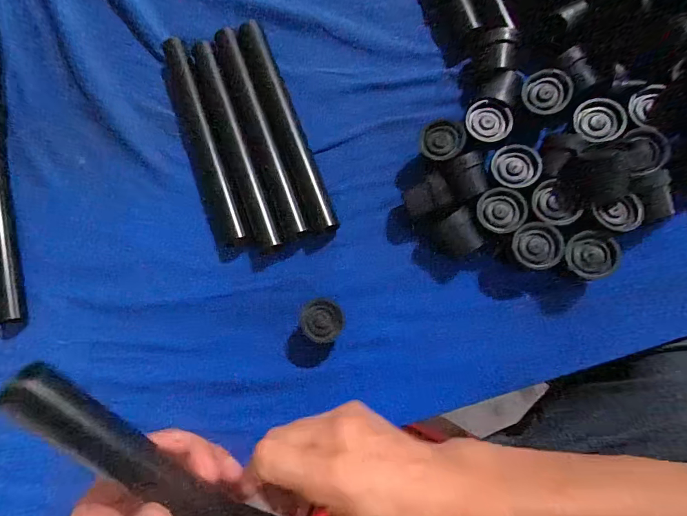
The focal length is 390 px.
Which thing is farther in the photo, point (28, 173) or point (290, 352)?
point (28, 173)

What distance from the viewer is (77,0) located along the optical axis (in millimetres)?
409

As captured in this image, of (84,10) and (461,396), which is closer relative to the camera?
(461,396)

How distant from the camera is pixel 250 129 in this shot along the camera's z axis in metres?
0.355

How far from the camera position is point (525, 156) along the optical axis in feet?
1.014

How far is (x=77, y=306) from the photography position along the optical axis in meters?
0.364

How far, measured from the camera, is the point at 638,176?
0.291 metres

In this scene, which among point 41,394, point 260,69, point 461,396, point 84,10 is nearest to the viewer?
point 41,394

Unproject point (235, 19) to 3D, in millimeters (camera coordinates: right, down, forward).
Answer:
(-107, -235, 375)

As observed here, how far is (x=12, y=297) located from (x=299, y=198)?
30.1cm

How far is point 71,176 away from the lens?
0.380 metres

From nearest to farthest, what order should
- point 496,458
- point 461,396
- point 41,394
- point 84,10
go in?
1. point 41,394
2. point 496,458
3. point 461,396
4. point 84,10

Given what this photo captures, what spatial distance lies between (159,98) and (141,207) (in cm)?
11.6

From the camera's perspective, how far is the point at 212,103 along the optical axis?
36.2cm

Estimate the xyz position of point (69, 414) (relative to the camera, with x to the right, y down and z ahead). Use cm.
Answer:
(-12.8, 7.3, 17.0)

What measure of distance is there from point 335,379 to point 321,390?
1.5 centimetres

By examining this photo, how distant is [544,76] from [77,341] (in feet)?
1.551

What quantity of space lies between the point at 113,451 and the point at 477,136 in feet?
1.047

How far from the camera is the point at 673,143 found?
0.303 metres

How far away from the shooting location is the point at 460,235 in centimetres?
31.5

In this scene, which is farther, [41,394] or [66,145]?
[66,145]

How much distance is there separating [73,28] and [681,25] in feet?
1.809

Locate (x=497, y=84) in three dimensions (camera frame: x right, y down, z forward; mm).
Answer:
(123, -141, 328)
